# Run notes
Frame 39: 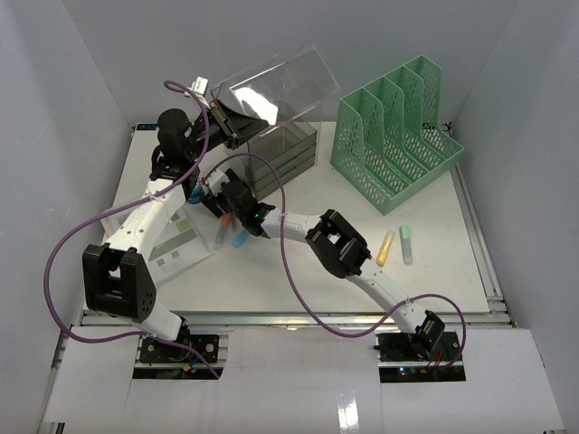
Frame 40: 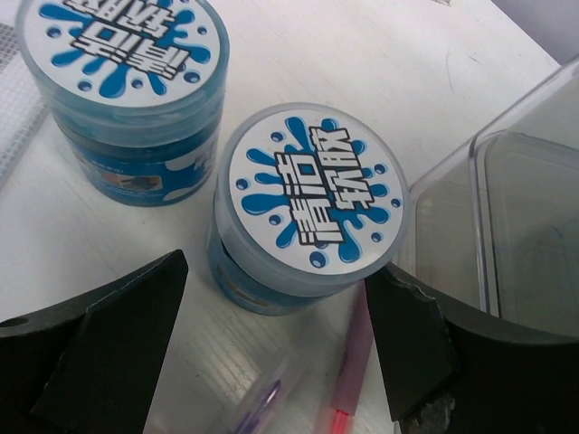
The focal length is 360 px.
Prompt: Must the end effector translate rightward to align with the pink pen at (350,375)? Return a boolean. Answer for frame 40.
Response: True

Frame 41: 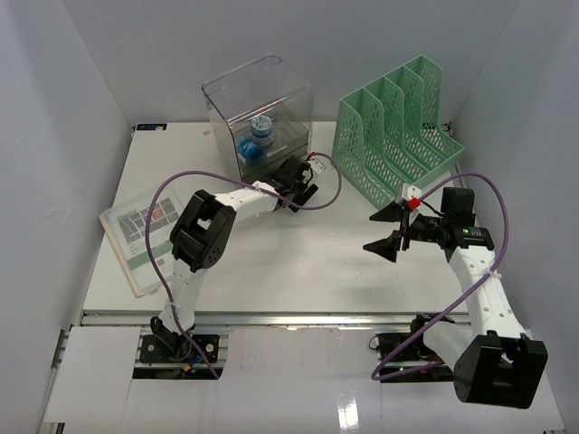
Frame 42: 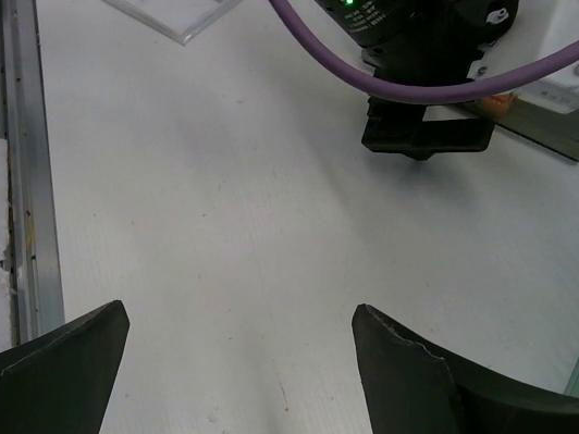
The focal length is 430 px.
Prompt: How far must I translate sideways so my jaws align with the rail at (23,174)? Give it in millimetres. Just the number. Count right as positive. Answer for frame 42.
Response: -234

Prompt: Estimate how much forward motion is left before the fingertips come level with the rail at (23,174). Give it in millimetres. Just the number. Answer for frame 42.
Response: 263

